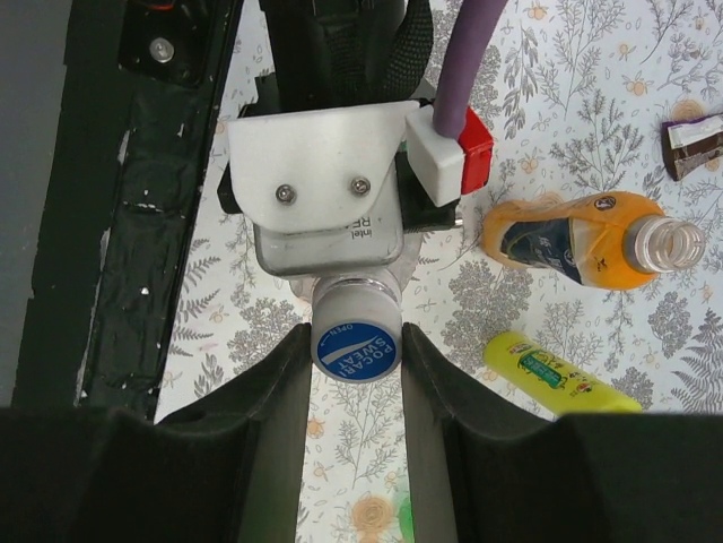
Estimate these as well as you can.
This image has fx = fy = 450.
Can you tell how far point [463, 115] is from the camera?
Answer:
About 9.6 centimetres.
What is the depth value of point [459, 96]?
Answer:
The camera is 9.1 centimetres from point [459, 96].
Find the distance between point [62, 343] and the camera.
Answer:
Close to 40.0 centimetres.
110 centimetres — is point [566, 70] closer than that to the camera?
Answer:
yes
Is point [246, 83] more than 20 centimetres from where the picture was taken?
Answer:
yes
